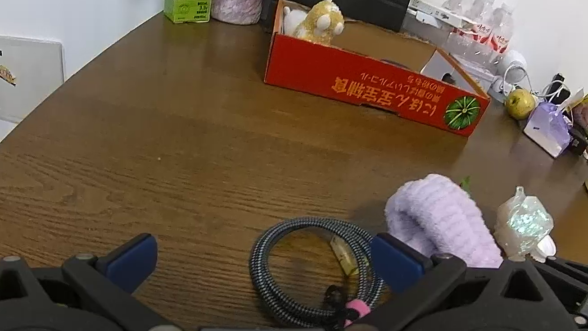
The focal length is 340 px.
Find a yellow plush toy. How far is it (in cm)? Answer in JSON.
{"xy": [322, 24], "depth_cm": 47.3}
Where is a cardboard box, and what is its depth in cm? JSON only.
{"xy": [374, 67], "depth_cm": 39.7}
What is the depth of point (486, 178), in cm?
37.0
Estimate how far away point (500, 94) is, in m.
0.671
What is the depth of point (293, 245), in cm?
23.7
